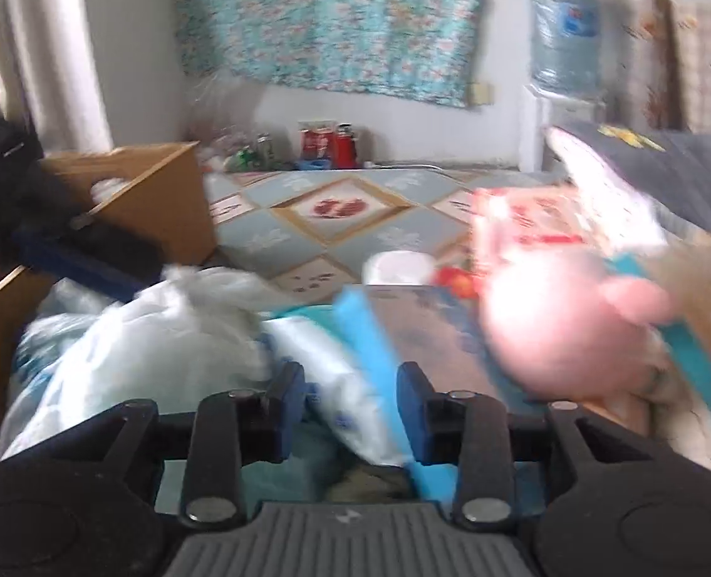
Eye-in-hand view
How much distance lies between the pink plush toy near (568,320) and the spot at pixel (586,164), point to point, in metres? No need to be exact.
0.31 metres

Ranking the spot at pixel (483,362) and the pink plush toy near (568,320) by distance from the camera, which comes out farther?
the spot at pixel (483,362)

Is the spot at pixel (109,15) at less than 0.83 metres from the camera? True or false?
false

